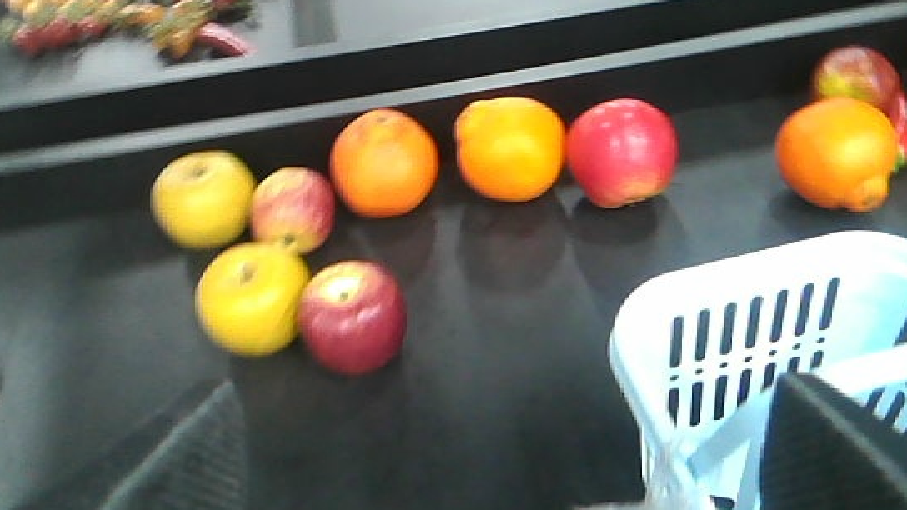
width of the bright apple at pixel (622, 139) = 9.1 centimeters.
distance from camera to the bright apple at pixel (622, 139) = 66.3 centimeters.
